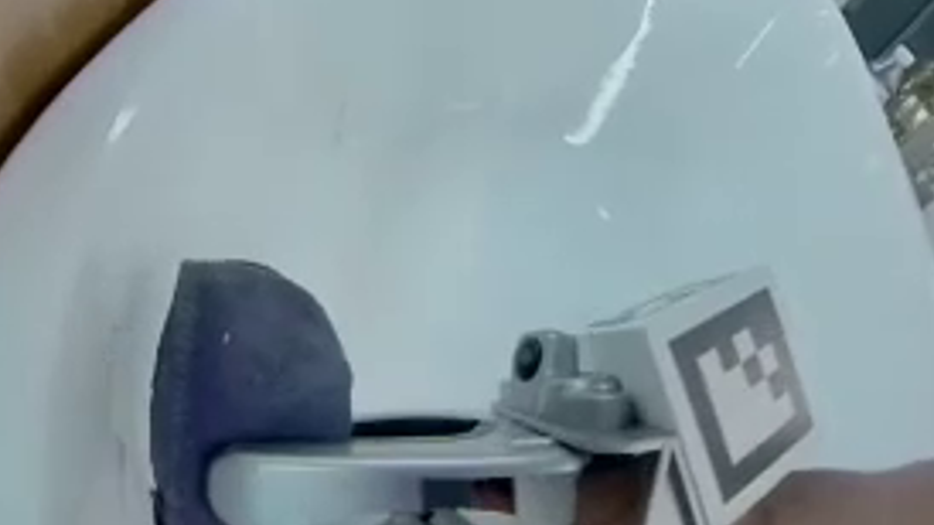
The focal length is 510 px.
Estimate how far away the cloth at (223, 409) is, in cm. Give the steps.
Physical size ≈ 6.2 cm
Edge pixels: (151, 409), (349, 409)
Size in pixels = 349 − 151 = 198 px
Distance from the camera = focal length × physical size / size in pixels = 510 × 6.2 / 198 = 16.0 cm
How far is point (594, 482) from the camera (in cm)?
14.4
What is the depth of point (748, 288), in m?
0.155
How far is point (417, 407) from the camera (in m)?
0.581
